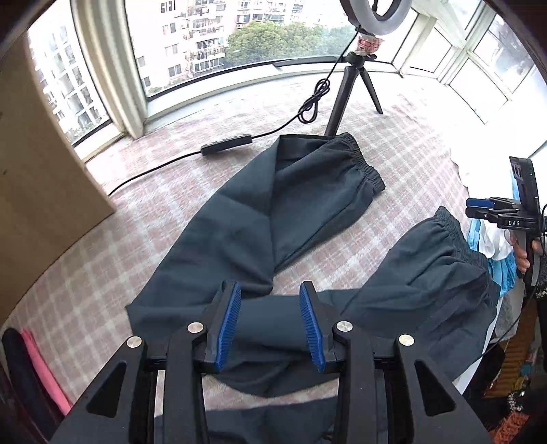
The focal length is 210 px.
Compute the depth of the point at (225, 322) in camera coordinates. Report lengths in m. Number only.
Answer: 0.077
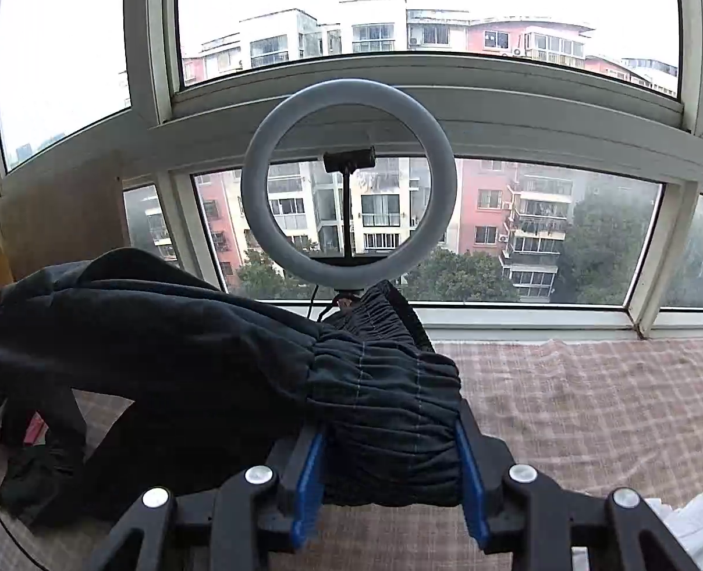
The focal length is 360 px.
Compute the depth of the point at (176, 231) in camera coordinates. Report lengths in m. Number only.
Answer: 0.593
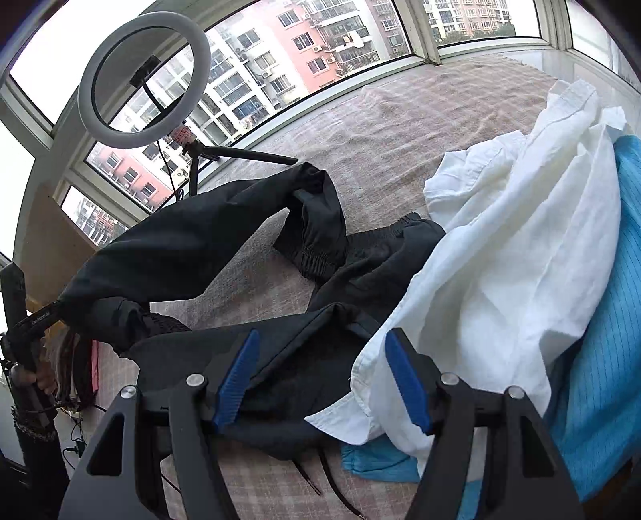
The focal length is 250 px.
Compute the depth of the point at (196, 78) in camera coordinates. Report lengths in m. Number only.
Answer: 0.255
